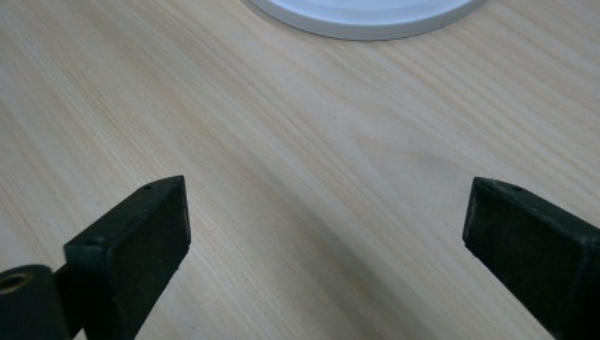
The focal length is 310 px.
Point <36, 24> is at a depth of 20cm.
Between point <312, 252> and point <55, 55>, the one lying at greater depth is point <55, 55>.
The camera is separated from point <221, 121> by 18cm.
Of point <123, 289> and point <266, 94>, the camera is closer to point <123, 289>.
